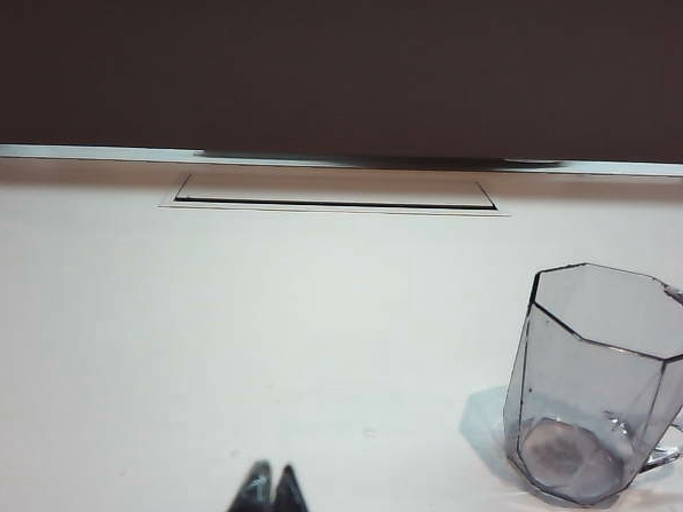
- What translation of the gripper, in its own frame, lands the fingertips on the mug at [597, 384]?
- Right by 0.122 metres, then down by 0.067 metres, then forward by 0.107 metres.
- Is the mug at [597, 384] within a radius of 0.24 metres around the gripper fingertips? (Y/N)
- Y.
